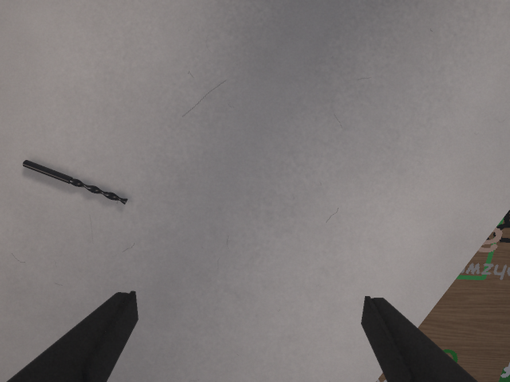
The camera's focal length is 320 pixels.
How far away along the pointing direction is the drill bit from the gripper fingertips, in cm? Round it.
10 cm
The drill bit is the target. How far do I shift sideways and vertically to align, in cm? Round it.
11 cm to the left; 1 cm up
point 387,161 less than 10 cm from the end effector fingertips
Write 1 for yes and 0 for no.
0
Project the fingertip-to-point 284,118 vector onto the approach axis: how long is it, in cm? Round it.
11 cm
How far does the TCP still need to travel forward to reach the level of point 326,58, in cm? Round it.
11 cm
Where does point 326,58 sit laterally compared with the fingertips, in cm? Round it.
4 cm to the right
Is point 284,118 right of the gripper or left of it?
Right
